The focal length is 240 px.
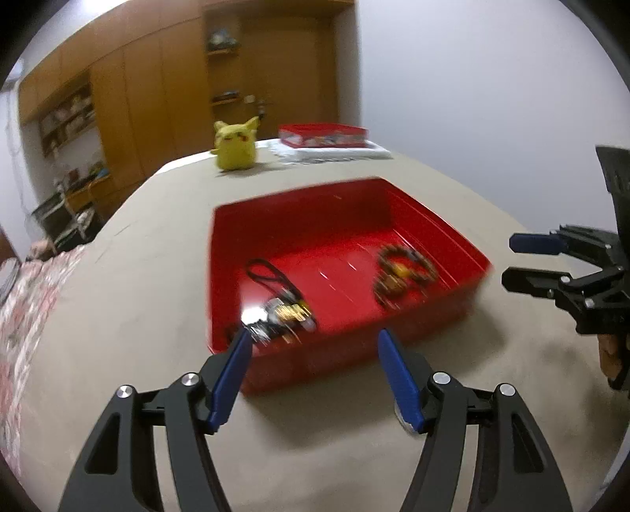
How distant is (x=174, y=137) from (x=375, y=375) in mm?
2215

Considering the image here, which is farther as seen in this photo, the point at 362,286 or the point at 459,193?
the point at 459,193

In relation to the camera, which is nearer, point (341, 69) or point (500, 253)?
point (500, 253)

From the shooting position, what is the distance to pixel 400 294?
0.810 feet

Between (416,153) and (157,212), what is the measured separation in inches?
60.67

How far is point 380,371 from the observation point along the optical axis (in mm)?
186

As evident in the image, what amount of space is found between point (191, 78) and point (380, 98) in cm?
153.7

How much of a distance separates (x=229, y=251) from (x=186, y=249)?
0.09m

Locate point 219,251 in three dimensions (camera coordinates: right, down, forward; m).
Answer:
(-0.108, -0.019, 0.258)

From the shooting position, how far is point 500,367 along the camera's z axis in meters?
0.17

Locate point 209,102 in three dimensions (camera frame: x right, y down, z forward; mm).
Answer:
(-859, -1348, 1492)

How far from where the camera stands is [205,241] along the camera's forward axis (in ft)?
1.15

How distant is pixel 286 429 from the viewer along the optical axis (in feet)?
0.50

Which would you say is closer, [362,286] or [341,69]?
[362,286]

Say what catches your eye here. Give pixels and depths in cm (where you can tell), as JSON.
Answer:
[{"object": "folded white cloth", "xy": [331, 154], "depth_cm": 65.2}, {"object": "red box", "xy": [323, 135], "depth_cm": 67.0}, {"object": "corded necklace", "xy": [282, 309]}, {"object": "beaded bracelet", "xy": [406, 274]}, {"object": "red tray", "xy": [429, 221], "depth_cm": 26.6}, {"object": "yellow plush toy", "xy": [235, 145], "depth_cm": 57.6}]

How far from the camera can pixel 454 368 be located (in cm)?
17.7

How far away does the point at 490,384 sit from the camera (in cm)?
15.6

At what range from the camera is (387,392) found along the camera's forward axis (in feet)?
0.56
